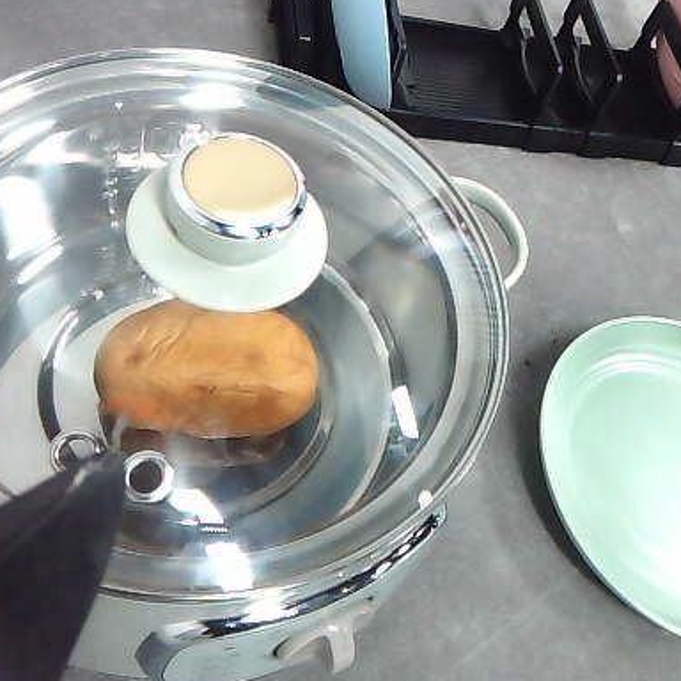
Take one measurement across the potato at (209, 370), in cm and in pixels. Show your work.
Real size: about 9.3 cm
Edge pixels: (95, 358), (316, 383)
Size in pixels = sqrt((316 - 95)^2 + (383 - 358)^2) = 222 px
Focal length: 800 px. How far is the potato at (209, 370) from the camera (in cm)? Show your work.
Depth = focal length * real size / size in pixels = 800 * 9.3 / 222 = 33.5 cm
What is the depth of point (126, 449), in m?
0.366
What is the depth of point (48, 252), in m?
0.369
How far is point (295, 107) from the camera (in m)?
0.393
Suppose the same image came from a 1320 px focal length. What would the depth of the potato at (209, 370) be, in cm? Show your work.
Depth = focal length * real size / size in pixels = 1320 * 9.3 / 222 = 55.3 cm
